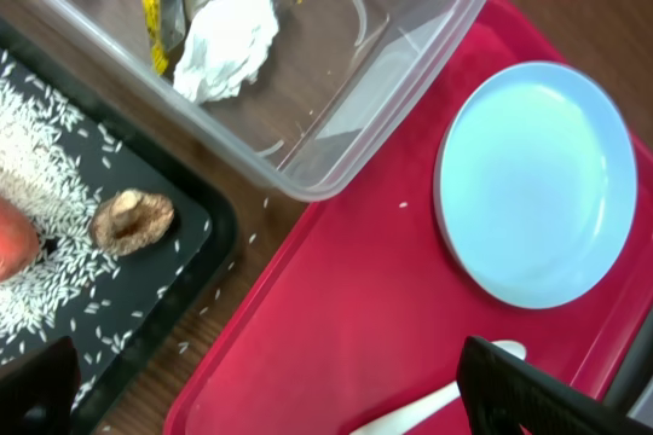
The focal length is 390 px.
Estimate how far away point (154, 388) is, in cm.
24.8
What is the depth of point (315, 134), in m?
0.270
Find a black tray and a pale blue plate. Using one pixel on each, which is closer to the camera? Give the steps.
Black tray: pixel (145, 169), depth ≈ 24.1 cm
Pale blue plate: pixel (535, 192), depth ≈ 31.5 cm
Comparison: 24.1 < 31.5
Answer: black tray
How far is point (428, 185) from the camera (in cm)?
29.1
